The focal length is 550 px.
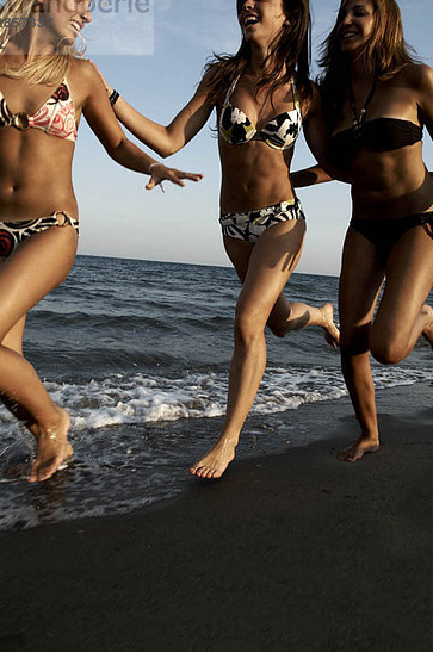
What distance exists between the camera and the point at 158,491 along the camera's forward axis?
2.68 meters

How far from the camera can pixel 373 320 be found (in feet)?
11.3

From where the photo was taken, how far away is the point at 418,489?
2.77 meters

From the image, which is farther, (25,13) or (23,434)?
(23,434)

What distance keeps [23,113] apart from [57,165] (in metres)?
0.28

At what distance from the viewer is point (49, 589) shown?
1.78m

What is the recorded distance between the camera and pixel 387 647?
1.54 meters

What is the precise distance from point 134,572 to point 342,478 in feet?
4.63

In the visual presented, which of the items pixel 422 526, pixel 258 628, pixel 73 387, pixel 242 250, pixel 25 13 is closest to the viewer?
pixel 258 628

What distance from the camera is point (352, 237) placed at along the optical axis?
134 inches

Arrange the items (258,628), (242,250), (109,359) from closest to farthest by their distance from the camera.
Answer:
(258,628), (242,250), (109,359)

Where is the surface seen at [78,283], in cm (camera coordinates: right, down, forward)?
(-522, -162, 2080)

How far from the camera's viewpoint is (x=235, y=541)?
2150mm

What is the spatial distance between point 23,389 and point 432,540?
6.31 ft

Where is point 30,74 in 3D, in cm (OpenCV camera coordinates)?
(-90, -122, 267)

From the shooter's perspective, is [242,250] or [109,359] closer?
[242,250]

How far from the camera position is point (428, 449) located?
357 centimetres

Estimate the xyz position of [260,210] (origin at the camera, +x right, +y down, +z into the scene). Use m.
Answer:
(0.26, -0.68, 3.24)

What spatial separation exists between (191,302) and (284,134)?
43.6 feet

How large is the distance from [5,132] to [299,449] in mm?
2493

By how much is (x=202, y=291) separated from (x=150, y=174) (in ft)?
61.3

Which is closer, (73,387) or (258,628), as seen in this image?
(258,628)

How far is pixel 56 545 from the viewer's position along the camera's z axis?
2.08 meters
